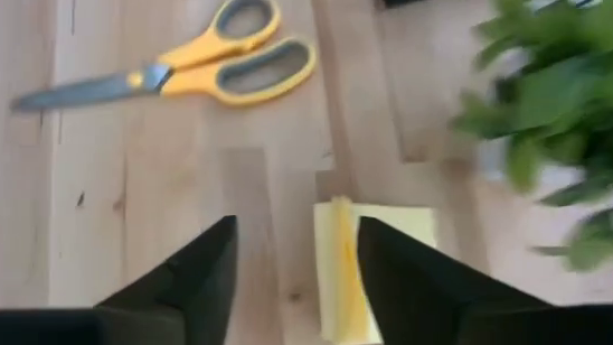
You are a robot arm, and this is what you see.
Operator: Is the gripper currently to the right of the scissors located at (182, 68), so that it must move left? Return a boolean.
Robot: true
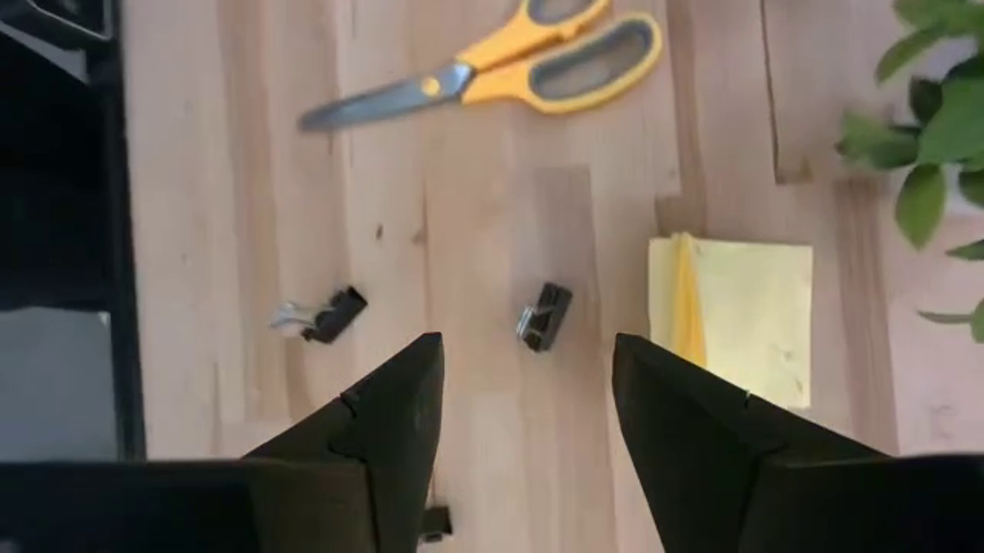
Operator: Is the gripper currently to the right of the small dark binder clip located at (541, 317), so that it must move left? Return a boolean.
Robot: false
